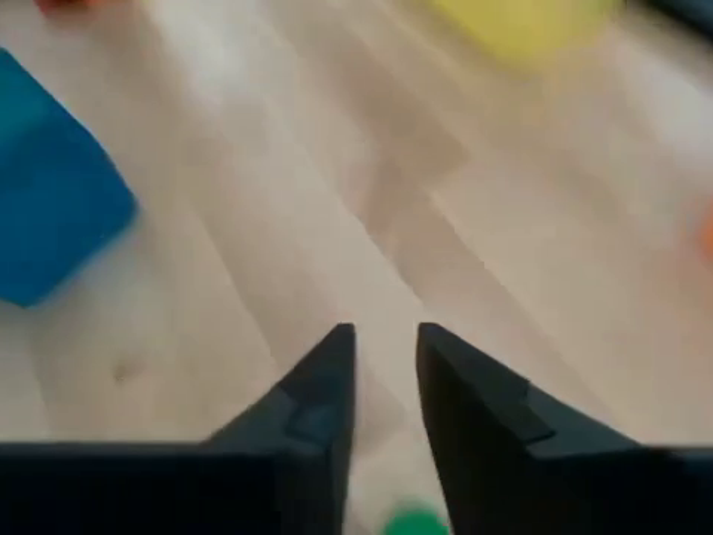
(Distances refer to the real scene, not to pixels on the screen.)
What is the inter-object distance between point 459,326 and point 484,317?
0.052 feet

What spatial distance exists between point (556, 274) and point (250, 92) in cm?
27.0

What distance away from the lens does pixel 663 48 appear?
13.95 inches

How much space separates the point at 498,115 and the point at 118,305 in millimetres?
296

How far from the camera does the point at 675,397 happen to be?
254 mm

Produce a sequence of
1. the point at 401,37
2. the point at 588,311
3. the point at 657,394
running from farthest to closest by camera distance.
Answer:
the point at 401,37, the point at 588,311, the point at 657,394

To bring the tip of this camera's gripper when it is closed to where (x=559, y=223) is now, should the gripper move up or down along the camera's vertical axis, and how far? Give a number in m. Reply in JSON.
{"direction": "up", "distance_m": 0.046}

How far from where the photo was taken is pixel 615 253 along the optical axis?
0.292 metres

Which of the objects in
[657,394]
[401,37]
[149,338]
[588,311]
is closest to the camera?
[657,394]

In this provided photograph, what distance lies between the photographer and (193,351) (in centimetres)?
29.7

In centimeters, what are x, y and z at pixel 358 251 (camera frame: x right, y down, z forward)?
(0.1, -1.0, 31.3)

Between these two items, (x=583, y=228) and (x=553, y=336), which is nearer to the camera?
(x=553, y=336)

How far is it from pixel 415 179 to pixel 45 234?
0.806 ft

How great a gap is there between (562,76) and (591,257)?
149 mm

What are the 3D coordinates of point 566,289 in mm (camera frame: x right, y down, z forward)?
(123, 13, 286)

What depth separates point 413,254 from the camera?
1.008 feet

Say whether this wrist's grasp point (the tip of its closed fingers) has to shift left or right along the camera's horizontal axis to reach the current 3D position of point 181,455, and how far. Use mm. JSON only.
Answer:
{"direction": "left", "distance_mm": 20}

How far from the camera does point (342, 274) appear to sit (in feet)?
1.008

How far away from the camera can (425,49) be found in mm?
384

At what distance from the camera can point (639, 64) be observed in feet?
1.152

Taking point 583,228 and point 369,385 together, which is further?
point 583,228

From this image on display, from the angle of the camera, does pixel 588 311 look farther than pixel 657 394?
Yes

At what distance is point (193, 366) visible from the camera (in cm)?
29.2

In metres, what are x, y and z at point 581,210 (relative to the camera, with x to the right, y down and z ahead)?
(0.142, -0.036, 0.307)

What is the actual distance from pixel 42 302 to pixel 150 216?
0.309ft

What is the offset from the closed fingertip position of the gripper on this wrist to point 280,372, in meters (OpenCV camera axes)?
(-0.053, 0.044, 0.175)

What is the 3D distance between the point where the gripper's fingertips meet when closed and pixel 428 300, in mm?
187
